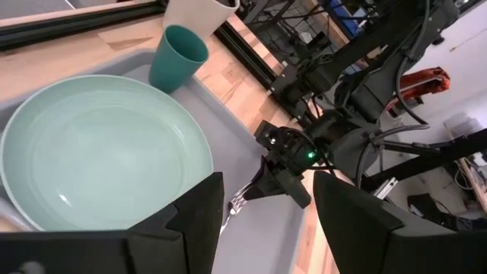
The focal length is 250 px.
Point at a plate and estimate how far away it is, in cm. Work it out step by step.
Position in the image: (105, 148)
Opposite edges: (13, 203), (177, 102)
Apparent span = sqrt((177 - 13)**2 + (203 - 102)**2) = 193 px
Actual span ~ 24.1 cm
Distance from the camera = focal length * actual span / apparent span = 250 * 24.1 / 193 = 31.2 cm
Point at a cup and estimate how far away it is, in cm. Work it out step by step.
Position in the image: (175, 72)
Opposite edges: (157, 51), (196, 70)
Apparent span = sqrt((196 - 157)**2 + (70 - 51)**2) = 43 px
Actual span ~ 6.7 cm
Distance from the camera = focal length * actual span / apparent span = 250 * 6.7 / 43 = 39.0 cm
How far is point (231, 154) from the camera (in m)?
0.49
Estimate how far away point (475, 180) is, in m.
2.95
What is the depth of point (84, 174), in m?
0.31
